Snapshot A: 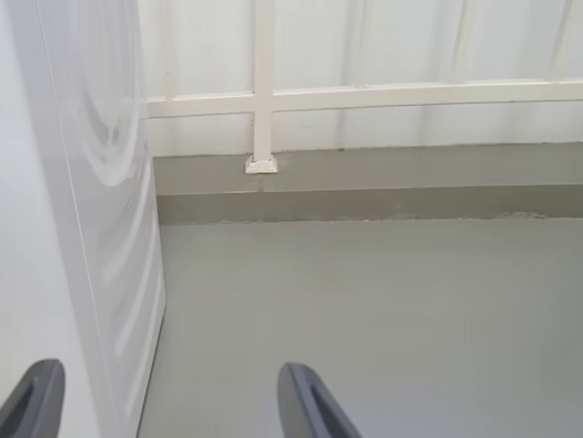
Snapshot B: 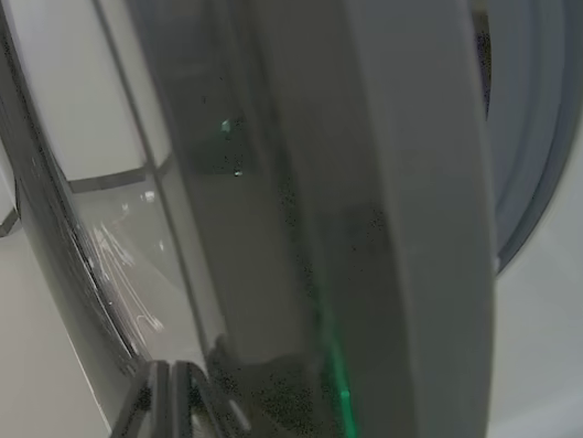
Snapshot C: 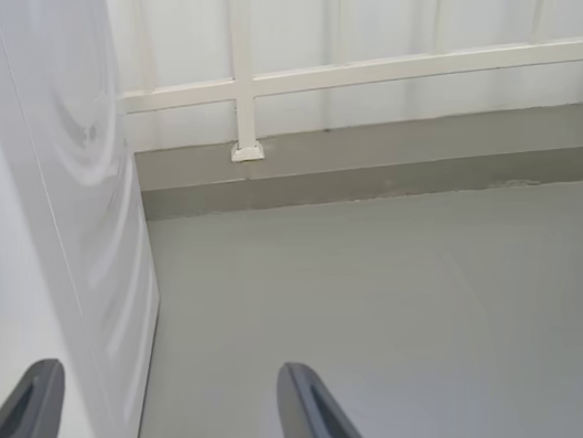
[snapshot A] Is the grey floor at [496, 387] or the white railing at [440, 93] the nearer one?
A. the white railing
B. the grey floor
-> B
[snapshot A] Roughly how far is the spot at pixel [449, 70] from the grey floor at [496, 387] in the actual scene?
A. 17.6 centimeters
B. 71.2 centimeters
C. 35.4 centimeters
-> B
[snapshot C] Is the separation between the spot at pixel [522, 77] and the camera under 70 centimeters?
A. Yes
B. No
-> B
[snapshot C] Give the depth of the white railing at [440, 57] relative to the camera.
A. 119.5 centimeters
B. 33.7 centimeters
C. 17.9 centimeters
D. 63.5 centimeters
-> A
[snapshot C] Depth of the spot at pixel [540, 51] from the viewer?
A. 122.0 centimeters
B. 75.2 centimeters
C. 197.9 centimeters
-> A
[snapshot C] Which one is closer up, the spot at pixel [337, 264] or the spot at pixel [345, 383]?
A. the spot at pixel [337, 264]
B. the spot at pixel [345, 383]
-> B
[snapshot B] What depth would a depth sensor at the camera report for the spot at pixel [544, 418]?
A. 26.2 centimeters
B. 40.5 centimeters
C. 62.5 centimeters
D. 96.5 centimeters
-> A
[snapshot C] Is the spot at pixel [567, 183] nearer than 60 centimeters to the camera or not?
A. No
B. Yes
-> A
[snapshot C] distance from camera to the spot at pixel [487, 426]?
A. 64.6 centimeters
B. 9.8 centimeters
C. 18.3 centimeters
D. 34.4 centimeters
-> A
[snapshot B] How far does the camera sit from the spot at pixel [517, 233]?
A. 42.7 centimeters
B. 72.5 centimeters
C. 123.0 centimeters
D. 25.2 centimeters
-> D
